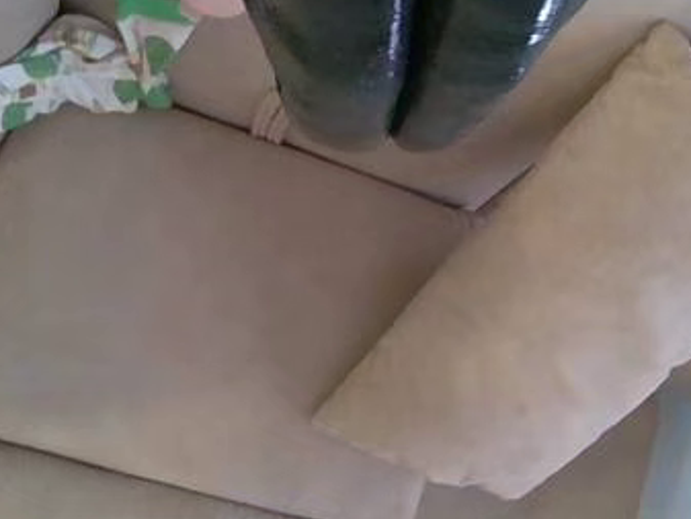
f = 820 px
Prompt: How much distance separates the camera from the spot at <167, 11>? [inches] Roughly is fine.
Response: 30in

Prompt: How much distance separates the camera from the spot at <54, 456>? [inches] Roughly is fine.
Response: 36in

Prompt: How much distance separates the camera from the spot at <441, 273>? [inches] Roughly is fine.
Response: 34in

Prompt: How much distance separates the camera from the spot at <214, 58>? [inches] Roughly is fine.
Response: 33in

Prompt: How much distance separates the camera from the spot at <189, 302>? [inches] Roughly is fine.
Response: 37in

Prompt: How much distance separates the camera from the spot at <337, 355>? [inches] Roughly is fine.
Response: 38in

